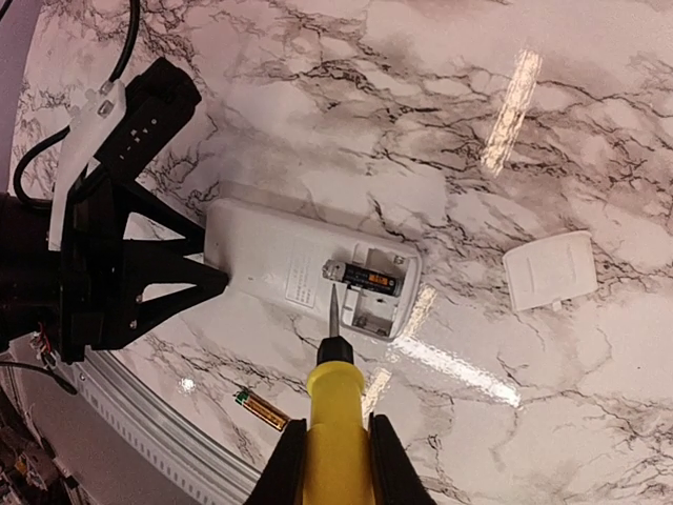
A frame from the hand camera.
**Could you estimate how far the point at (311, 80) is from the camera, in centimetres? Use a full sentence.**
The point at (311, 80) appears at a camera distance of 19.3 centimetres.

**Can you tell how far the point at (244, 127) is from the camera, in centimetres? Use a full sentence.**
The depth of the point at (244, 127) is 21.6 centimetres.

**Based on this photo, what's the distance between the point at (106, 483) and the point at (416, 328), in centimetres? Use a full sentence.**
Between the point at (106, 483) and the point at (416, 328), the distance is 60.0 centimetres.

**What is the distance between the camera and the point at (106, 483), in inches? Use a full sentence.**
Seen from the camera, the point at (106, 483) lies at a depth of 17.4 inches.

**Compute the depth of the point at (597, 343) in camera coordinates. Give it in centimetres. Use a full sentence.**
Relative to the camera, the point at (597, 343) sits at a depth of 15.8 centimetres.

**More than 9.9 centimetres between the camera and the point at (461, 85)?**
Yes

